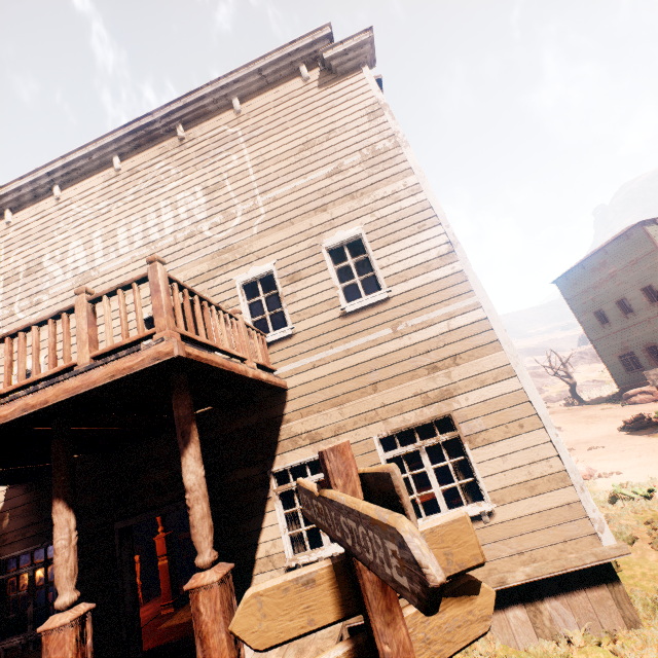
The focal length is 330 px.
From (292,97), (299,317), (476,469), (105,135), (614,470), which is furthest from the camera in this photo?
(614,470)

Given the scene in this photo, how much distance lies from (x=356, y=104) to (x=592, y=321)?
2958 cm

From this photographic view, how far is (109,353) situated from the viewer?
3607mm

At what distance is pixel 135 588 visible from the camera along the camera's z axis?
19.8 ft

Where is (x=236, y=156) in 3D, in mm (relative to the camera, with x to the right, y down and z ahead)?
(-2283, -4273, 8164)

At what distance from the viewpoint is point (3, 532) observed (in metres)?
6.82

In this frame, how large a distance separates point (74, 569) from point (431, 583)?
4.39 metres

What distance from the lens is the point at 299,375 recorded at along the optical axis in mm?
6285

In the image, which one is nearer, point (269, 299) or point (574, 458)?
point (269, 299)

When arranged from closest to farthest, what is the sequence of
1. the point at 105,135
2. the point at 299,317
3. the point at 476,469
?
the point at 476,469 → the point at 299,317 → the point at 105,135

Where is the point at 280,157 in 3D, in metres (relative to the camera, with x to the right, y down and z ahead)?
(-1.16, -4.08, 7.84)

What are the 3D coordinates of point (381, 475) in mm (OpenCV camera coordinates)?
(247, 683, 1534)

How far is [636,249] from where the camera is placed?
23.3 meters

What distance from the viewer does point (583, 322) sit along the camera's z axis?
28.4m

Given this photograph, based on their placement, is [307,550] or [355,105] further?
[355,105]

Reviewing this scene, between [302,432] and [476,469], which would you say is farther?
[302,432]

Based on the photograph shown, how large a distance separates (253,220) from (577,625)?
886cm

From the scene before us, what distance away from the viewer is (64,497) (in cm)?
370

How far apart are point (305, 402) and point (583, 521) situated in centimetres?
454

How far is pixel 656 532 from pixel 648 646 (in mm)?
3401

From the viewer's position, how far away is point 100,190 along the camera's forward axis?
899 centimetres

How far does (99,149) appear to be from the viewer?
9086 millimetres

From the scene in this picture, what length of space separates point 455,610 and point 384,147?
25.5 feet
